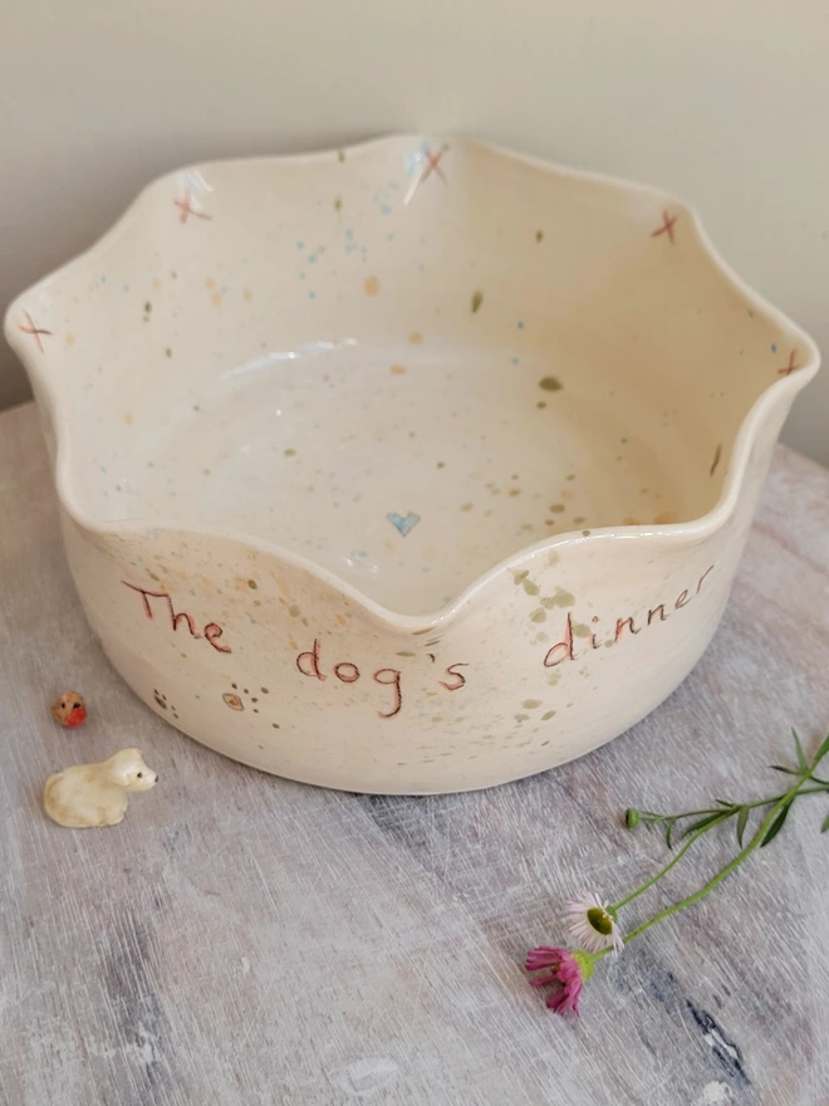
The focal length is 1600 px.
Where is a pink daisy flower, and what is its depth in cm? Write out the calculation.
Position in the image: (560, 974)
Edge pixels: (541, 945), (578, 1012)
Apparent size = sqrt((578 - 541)^2 + (1012 - 945)^2) = 77 px
Physical size ≈ 1.6 cm
Distance = focal length * physical size / apparent size = 1600 * 1.6 / 77 = 33.2 cm
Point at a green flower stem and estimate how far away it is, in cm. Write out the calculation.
Position in the image: (719, 875)
Edge pixels: (598, 955), (807, 777)
Apparent size = sqrt((807 - 598)^2 + (955 - 777)^2) = 275 px
Physical size ≈ 6.2 cm
Distance = focal length * physical size / apparent size = 1600 * 6.2 / 275 = 36.1 cm
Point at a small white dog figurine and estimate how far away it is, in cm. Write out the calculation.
Position in the image: (97, 789)
Edge pixels: (47, 811), (151, 768)
Apparent size = sqrt((151 - 47)^2 + (811 - 768)^2) = 113 px
Physical size ≈ 2.6 cm
Distance = focal length * physical size / apparent size = 1600 * 2.6 / 113 = 36.8 cm
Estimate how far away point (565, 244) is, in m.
0.475
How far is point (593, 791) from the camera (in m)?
0.371
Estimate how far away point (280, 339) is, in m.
0.486
